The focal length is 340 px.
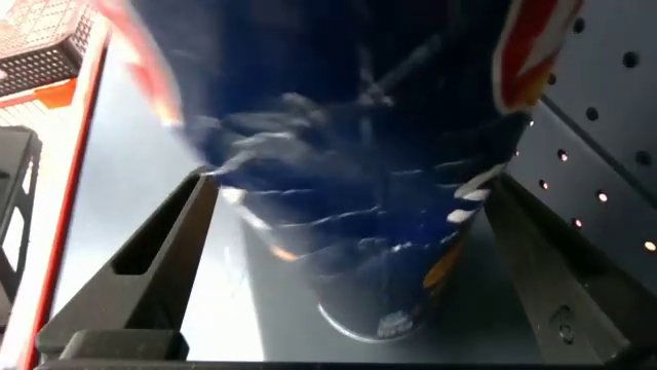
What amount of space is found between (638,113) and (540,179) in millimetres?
62

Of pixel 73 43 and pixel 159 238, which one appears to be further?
pixel 73 43

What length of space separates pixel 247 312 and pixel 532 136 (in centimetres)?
18.5

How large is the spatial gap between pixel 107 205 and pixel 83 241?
30mm

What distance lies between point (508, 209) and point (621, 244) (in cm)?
9.7

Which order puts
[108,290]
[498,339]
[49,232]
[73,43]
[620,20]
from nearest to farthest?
[108,290]
[620,20]
[498,339]
[49,232]
[73,43]

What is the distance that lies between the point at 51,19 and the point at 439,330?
0.76 m

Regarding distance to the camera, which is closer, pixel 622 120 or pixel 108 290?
pixel 108 290

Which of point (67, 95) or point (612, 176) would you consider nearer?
point (612, 176)

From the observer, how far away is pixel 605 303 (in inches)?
2.73

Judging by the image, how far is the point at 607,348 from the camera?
6.6 cm

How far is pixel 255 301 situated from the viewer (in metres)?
0.20

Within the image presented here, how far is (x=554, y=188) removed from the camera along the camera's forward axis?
0.585 feet

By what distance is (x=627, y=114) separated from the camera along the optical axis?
132 mm

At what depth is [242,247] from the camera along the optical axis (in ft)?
0.71

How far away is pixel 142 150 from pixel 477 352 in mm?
279

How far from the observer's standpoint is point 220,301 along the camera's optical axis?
19.8 centimetres

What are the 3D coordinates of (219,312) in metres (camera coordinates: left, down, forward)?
(0.063, 0.073, 0.194)

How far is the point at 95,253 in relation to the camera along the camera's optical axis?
229 mm

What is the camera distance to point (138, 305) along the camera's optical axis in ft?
0.23

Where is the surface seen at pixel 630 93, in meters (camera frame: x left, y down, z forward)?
(-0.115, -0.036, 0.128)

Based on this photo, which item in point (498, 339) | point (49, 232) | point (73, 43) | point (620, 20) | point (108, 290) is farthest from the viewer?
point (73, 43)

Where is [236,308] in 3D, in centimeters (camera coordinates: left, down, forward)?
(5.3, 7.1, 19.4)
